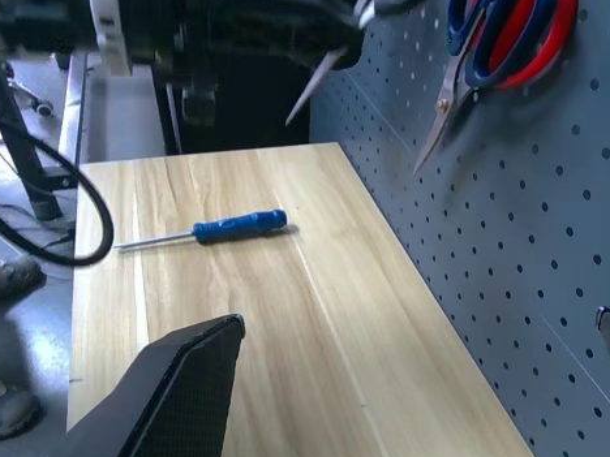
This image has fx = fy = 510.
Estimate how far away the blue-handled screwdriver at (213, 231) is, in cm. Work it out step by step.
True span ≈ 15.0 cm
Opposite edges: (119, 249), (286, 218)
Span in the image = √((286 - 119)² + (249 - 218)²) = 170 px
Depth = focal length × true span / span in the image = 510 × 15.0 / 170 = 45.0 cm
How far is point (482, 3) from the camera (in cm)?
28.1
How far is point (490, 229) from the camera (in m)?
0.361
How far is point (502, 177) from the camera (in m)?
0.333
